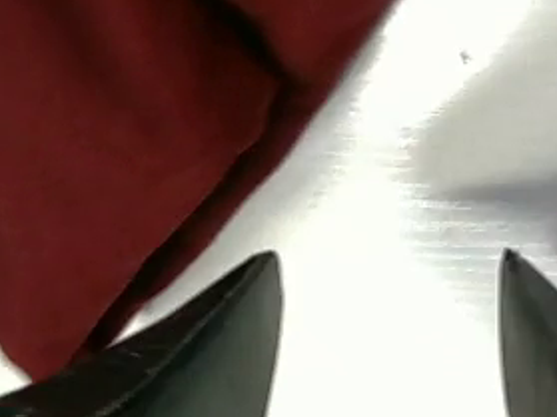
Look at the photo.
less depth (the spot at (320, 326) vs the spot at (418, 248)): The spot at (418, 248)
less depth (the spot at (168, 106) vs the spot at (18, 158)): The spot at (168, 106)
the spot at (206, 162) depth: 7 inches
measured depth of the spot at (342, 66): 6 inches
